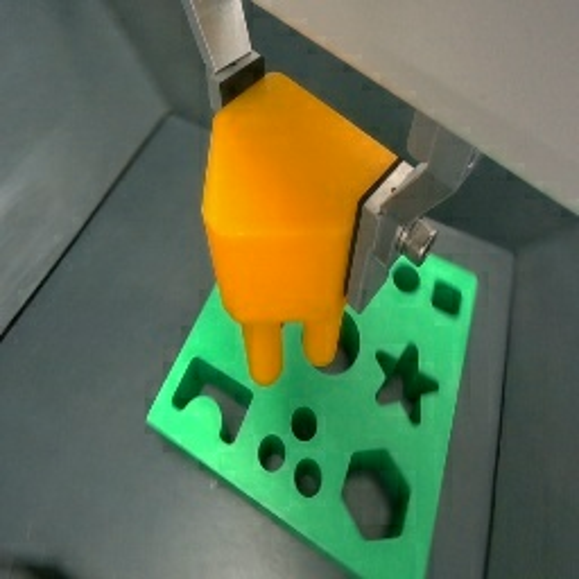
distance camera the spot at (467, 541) 296 mm
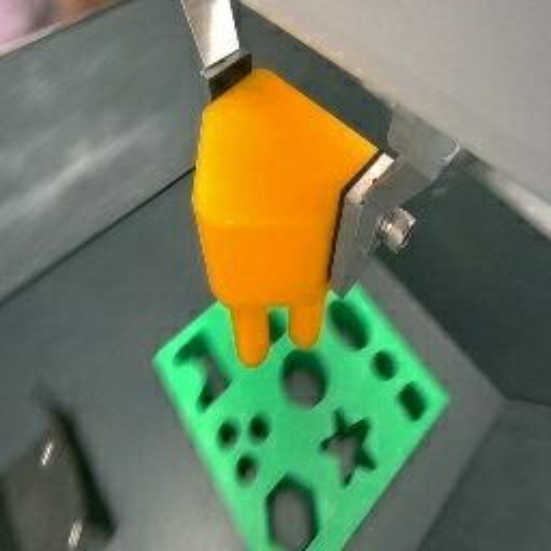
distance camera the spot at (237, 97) 138 mm
